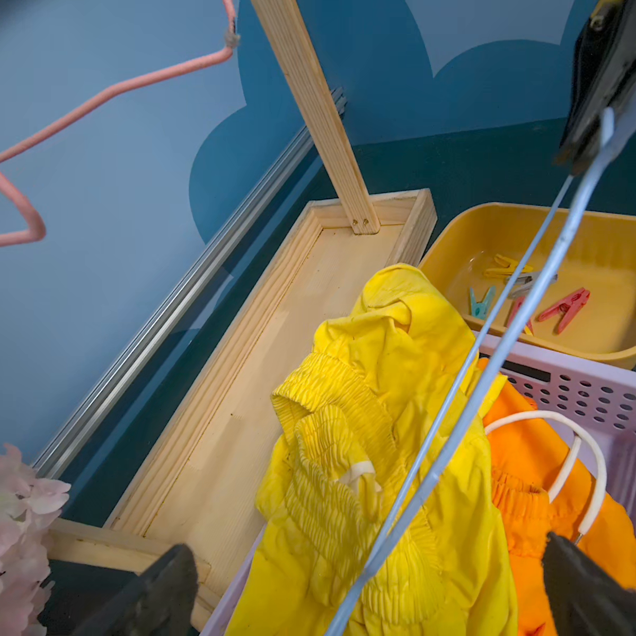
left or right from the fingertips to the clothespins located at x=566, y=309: right
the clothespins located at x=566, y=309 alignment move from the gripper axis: right by 22 centimetres; down by 6 centimetres
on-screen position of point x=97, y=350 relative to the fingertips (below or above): above
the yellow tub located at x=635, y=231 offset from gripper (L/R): right by 27 centimetres
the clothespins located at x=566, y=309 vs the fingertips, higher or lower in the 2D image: higher
